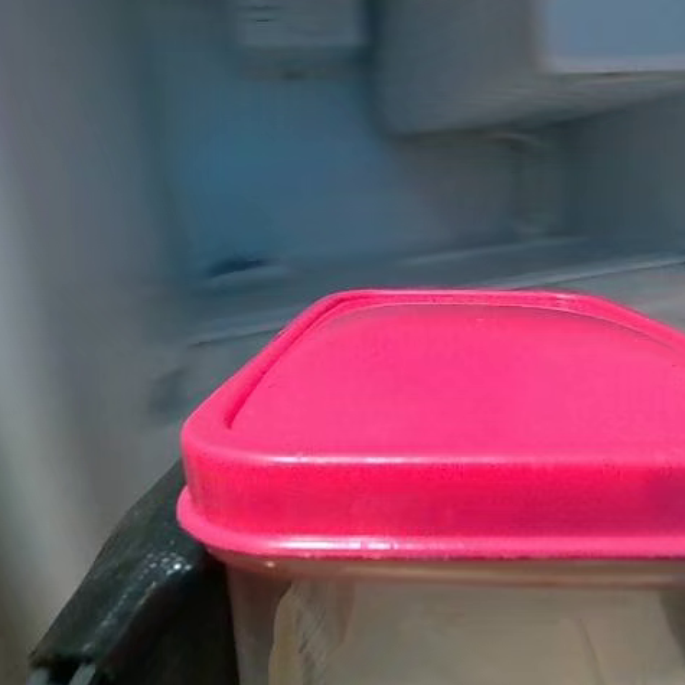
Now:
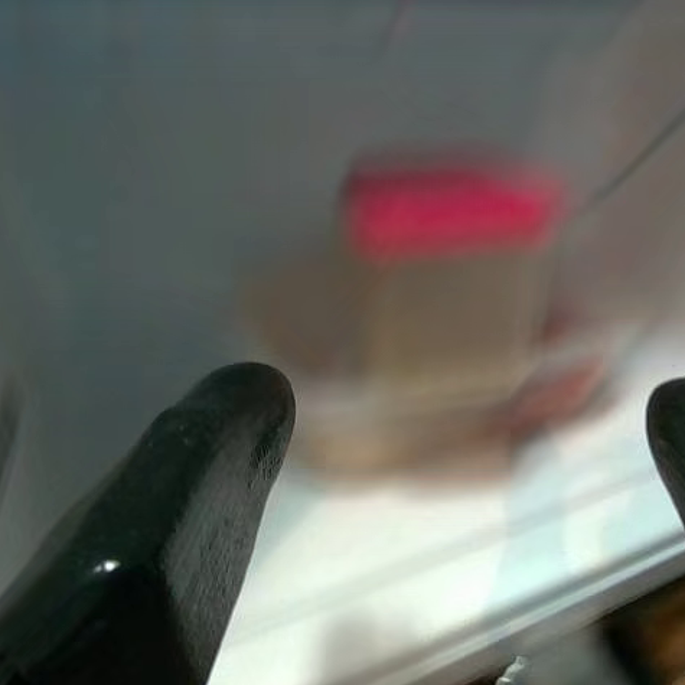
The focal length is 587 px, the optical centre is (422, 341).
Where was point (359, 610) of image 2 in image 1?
out of view
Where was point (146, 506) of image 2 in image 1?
on the gripper
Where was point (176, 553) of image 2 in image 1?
on the gripper
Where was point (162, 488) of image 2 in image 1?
on the gripper
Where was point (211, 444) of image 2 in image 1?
on the gripper
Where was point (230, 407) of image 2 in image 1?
on the gripper
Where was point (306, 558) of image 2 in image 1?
out of view
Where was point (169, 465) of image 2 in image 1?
on the gripper
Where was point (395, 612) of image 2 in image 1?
out of view
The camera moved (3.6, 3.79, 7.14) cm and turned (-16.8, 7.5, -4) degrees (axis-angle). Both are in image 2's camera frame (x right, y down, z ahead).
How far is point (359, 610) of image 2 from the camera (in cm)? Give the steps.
Same point in image 1: out of view, so can't triangulate
Depth by eye ≈ 20.0 cm
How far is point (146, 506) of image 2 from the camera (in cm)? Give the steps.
Same point in image 1: it moves with the camera, so can't triangulate
Depth by eye ≈ 6.0 cm
